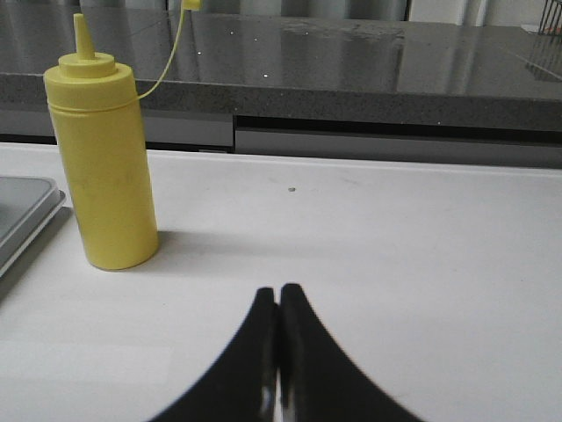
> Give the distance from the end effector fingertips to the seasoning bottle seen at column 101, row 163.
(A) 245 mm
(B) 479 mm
A
